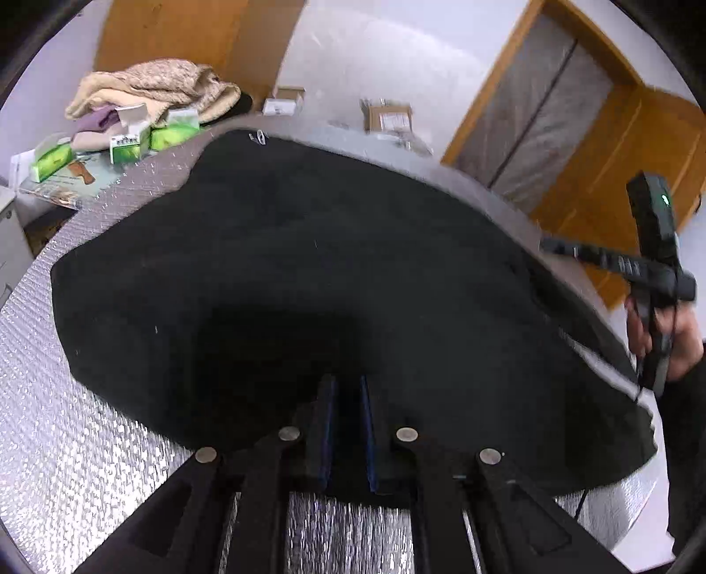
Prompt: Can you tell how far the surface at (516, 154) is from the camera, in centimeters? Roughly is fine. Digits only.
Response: 127

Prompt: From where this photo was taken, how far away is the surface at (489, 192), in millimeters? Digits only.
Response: 520

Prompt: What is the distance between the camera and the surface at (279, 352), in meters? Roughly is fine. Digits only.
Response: 0.11

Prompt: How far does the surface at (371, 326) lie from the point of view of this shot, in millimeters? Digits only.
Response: 141

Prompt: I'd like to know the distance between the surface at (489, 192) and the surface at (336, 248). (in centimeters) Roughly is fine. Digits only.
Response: 53

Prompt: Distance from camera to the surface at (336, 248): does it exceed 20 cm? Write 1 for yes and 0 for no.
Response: 0

